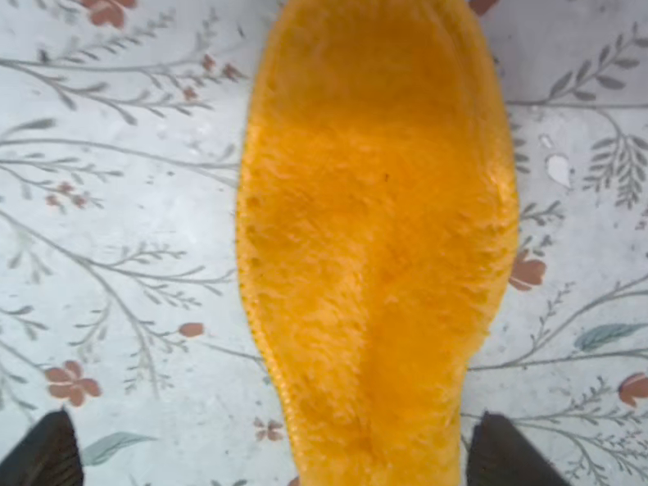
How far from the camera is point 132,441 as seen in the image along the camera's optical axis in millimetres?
208

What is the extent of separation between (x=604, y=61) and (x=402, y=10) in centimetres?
6.1

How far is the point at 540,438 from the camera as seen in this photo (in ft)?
0.688

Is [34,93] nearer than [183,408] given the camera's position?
Yes

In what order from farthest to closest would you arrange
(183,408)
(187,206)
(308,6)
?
(183,408) → (187,206) → (308,6)

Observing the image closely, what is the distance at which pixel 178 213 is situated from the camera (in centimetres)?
16.8

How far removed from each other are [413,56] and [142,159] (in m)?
0.084

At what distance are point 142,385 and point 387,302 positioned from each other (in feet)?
0.301

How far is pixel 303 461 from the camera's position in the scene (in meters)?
0.191

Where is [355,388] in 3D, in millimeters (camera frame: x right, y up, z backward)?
(9, -40, -182)

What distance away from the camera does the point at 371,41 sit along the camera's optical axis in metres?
0.134

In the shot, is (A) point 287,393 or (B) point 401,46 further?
(A) point 287,393

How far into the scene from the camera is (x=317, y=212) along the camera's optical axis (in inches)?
6.15

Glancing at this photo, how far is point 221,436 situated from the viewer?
0.207m

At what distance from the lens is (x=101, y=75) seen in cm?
14.8

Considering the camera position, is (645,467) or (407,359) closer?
(407,359)

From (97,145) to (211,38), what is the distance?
0.153 ft

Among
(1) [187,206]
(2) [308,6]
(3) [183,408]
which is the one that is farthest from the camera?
(3) [183,408]

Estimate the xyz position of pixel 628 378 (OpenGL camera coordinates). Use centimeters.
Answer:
(9.7, -3.8, -19.9)

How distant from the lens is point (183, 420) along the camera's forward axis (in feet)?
0.670

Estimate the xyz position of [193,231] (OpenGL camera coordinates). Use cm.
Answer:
(-4.2, 0.4, -17.1)

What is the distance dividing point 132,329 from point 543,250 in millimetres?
134

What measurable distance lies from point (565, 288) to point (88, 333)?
0.509 feet
